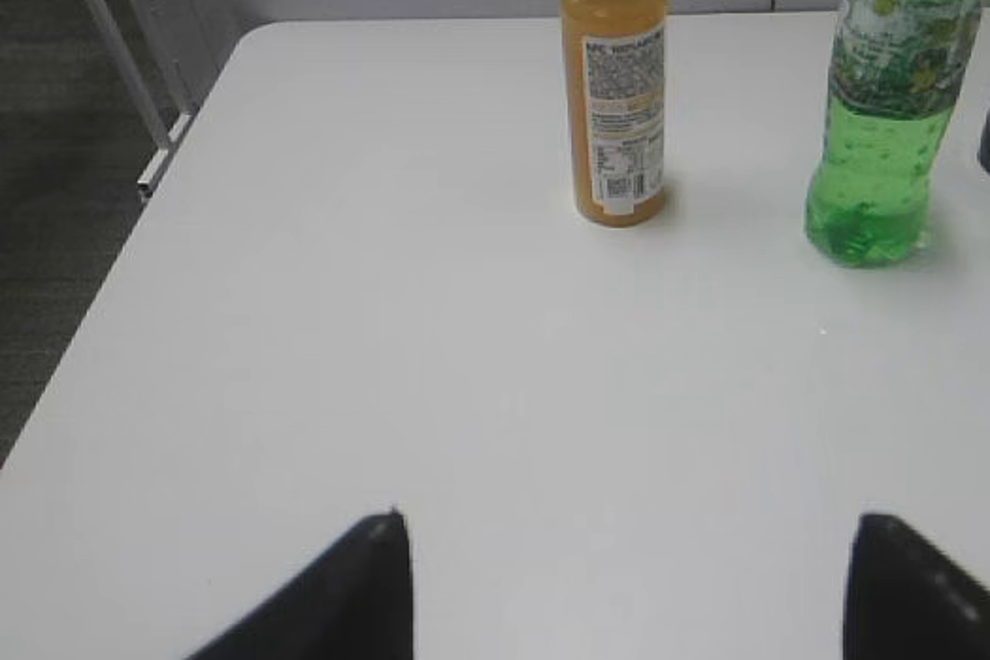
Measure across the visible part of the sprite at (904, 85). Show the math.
Physical span ≈ 5.8 cm
Edge pixels: (828, 73), (959, 95)
Span in the image = √((959 − 828)² + (95 − 73)²) = 133 px
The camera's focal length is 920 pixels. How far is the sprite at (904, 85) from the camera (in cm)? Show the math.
Depth = focal length × physical span ÷ span in the image = 920 × 5.8 ÷ 133 = 40.1 cm
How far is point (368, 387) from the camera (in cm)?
44.4
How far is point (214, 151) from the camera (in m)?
0.574
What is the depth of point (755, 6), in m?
0.678
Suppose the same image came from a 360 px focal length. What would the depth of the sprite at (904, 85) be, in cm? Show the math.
Depth = focal length × physical span ÷ span in the image = 360 × 5.8 ÷ 133 = 15.7 cm
